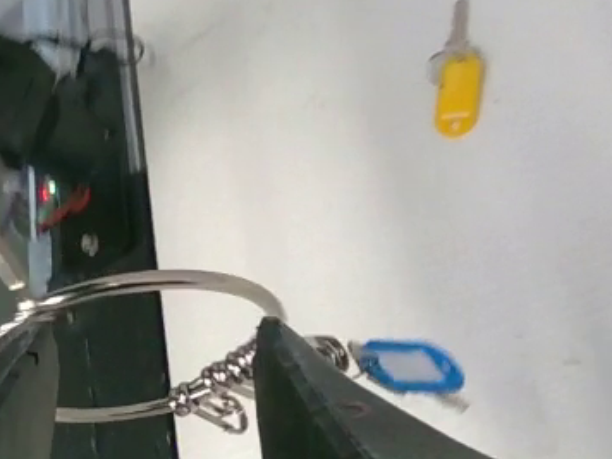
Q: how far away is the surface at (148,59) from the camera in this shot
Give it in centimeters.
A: 58.8 cm or so.
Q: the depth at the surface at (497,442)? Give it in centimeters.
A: Its depth is about 36.1 cm.
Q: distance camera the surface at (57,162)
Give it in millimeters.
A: Looks like 543 mm.
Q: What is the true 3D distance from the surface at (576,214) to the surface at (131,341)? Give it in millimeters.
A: Approximately 285 mm.
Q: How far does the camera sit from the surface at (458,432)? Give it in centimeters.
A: 37.1 cm or so.
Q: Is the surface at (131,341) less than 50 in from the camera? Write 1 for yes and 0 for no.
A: 1
